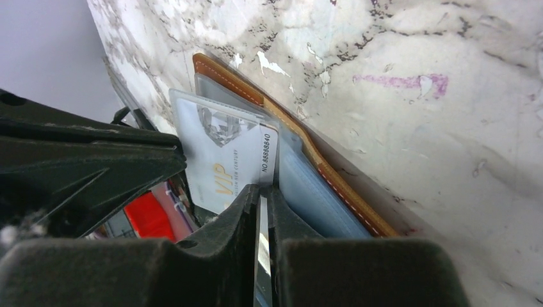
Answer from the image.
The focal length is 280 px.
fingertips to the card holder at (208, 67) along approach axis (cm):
5.5
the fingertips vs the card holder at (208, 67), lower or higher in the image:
lower
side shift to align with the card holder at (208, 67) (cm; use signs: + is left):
+3.1
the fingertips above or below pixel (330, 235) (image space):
above
